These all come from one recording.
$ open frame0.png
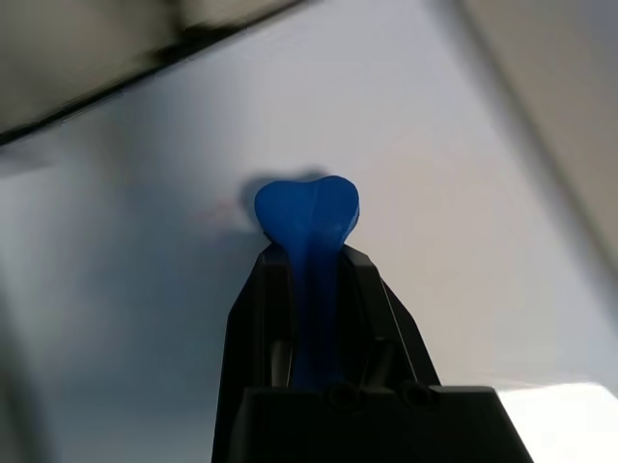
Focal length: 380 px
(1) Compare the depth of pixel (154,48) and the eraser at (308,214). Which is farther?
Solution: Pixel (154,48)
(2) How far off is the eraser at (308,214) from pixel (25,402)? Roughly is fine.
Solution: 14 centimetres
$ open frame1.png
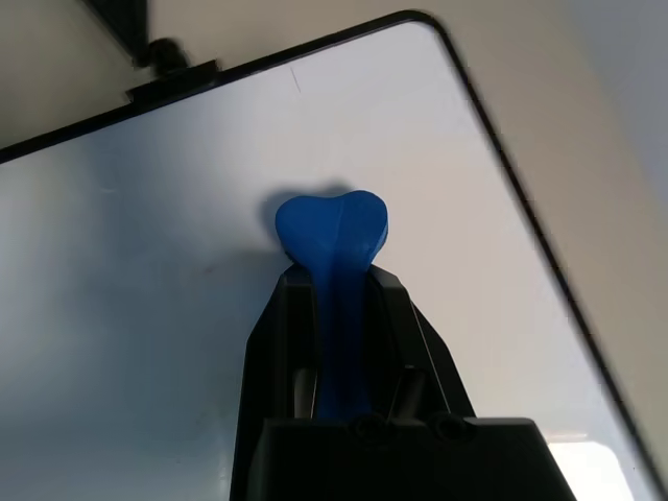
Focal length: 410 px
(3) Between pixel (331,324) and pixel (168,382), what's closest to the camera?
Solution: Pixel (331,324)
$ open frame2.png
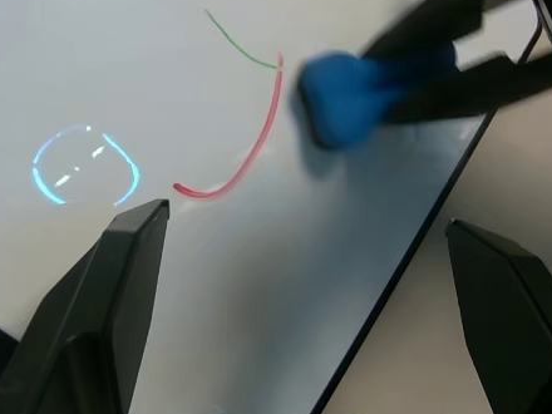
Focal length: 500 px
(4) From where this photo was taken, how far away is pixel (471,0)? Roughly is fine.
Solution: 17 centimetres
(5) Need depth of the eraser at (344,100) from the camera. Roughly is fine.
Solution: 20 centimetres
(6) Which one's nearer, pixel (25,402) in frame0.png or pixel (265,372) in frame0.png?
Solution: Pixel (265,372) in frame0.png
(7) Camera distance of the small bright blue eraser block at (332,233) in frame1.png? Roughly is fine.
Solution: 13 centimetres
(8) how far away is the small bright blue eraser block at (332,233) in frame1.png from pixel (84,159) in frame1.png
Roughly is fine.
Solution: 11 centimetres
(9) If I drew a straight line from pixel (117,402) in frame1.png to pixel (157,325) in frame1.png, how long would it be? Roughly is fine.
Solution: 3 centimetres
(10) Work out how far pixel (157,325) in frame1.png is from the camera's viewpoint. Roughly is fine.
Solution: 15 centimetres
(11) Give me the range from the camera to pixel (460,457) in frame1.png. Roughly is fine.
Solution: 6 centimetres
